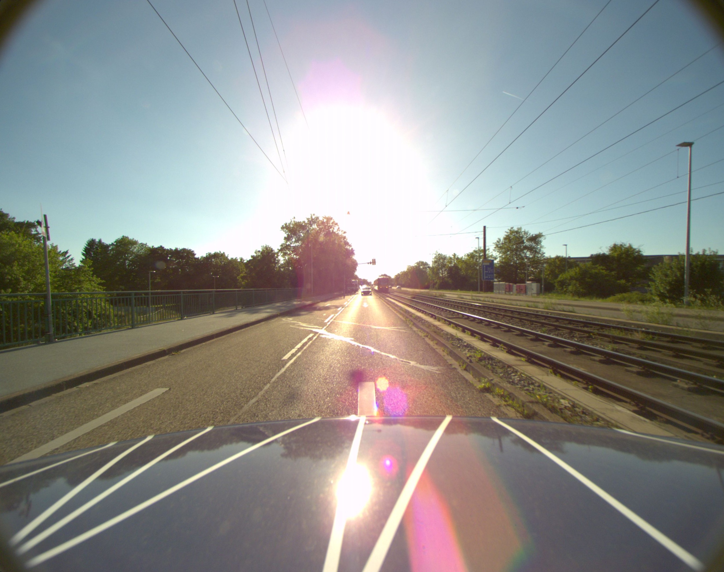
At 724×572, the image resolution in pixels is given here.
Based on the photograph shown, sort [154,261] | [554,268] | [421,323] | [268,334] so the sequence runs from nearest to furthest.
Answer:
[268,334] → [421,323] → [554,268] → [154,261]

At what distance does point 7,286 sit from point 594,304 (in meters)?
46.3

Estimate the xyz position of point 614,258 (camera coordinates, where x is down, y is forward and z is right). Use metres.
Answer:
(-4.30, 35.92, 35.49)

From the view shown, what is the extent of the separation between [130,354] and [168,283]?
74.5 m

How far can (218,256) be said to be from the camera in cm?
7654

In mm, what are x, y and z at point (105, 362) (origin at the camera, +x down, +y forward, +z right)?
(1601, 5495, -5583)

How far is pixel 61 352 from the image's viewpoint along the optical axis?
250 inches

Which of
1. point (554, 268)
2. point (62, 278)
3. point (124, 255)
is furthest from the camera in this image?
point (124, 255)

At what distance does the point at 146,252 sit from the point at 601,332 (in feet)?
320

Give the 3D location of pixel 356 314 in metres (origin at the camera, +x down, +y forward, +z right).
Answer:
(1.52, 15.07, -0.43)

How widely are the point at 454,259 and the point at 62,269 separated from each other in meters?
78.0

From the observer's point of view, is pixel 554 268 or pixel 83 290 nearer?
pixel 83 290

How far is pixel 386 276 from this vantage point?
57257 millimetres

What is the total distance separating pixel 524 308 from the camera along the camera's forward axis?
1552cm

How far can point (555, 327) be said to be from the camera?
9742 mm

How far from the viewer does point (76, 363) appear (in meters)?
5.43

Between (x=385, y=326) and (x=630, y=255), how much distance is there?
4602 centimetres

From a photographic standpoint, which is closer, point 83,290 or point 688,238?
point 688,238

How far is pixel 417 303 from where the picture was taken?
23.3 metres

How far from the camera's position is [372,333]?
895cm

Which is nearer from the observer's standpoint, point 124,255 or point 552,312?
point 552,312

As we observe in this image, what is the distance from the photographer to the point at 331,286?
62597mm

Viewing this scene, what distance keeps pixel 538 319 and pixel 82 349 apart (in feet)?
52.7
